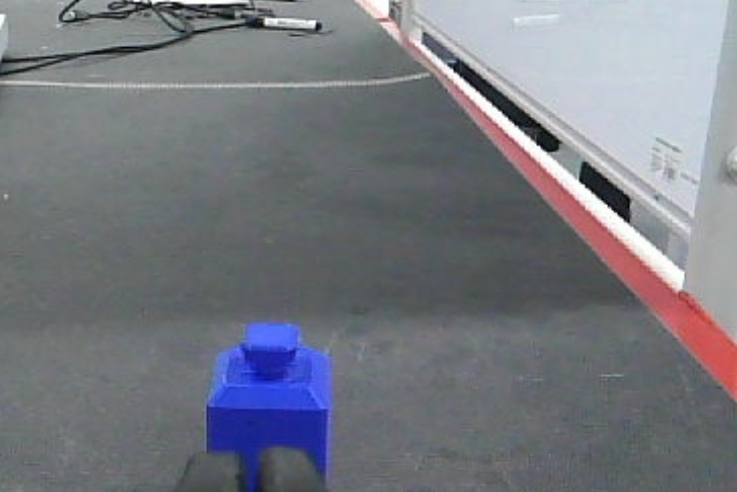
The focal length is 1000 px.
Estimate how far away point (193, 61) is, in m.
1.483
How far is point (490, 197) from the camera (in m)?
0.866
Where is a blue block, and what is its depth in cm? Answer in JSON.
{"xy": [272, 389], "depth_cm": 38.0}
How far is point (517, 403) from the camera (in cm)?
52.9
